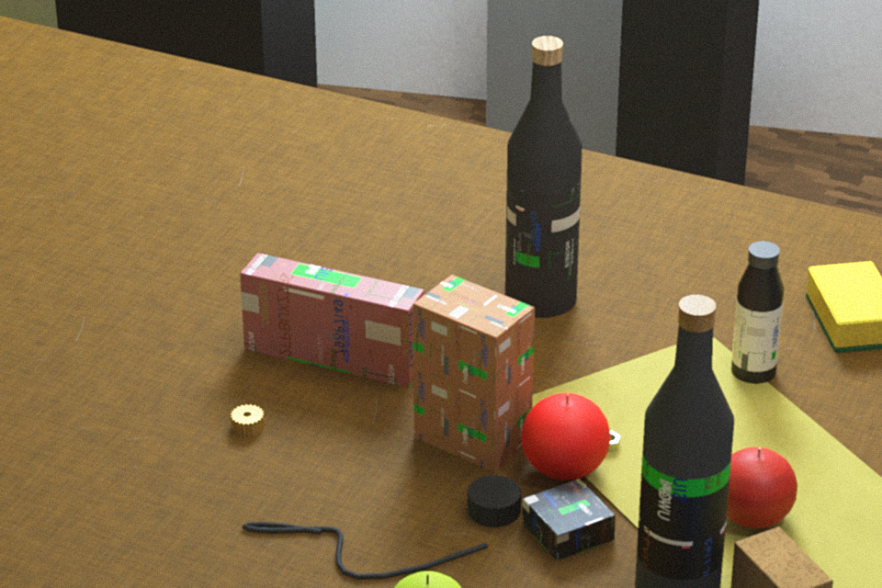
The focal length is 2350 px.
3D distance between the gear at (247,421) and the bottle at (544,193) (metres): 0.38
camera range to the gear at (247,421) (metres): 2.28
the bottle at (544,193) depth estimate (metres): 2.37
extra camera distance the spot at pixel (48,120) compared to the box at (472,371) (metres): 0.62
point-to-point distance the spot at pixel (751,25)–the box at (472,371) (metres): 1.59
